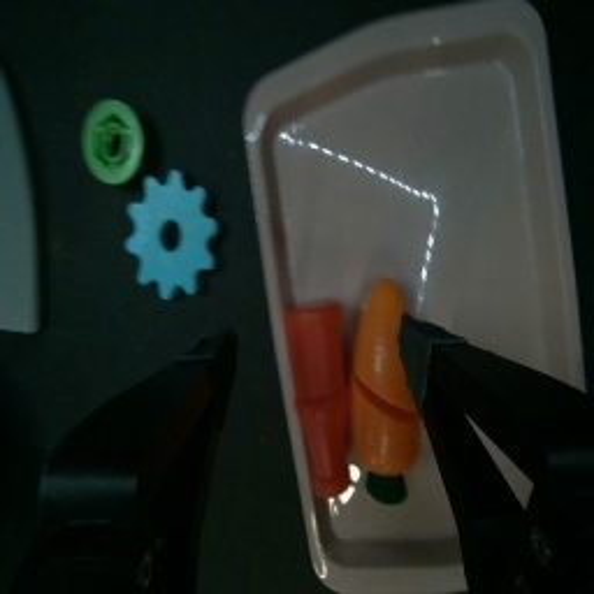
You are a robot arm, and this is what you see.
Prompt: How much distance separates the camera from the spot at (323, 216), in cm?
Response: roughly 19.6 centimetres

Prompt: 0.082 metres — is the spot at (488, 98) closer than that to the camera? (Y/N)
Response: N

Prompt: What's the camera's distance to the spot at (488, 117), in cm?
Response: roughly 18.2 centimetres

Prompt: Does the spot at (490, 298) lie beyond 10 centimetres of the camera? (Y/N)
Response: Y

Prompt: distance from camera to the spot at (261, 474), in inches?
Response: roughly 8.1 inches

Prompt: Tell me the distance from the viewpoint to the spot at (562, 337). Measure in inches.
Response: roughly 7.1 inches

